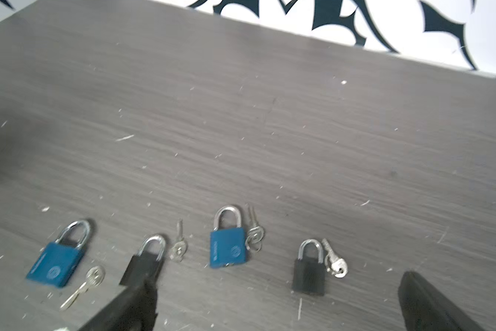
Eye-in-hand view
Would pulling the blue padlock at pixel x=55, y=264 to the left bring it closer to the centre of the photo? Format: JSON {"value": "no"}
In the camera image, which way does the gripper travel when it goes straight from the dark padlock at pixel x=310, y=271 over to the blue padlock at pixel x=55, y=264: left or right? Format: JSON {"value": "left"}
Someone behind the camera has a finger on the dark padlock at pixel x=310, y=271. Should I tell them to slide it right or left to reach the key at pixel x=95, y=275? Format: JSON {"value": "left"}
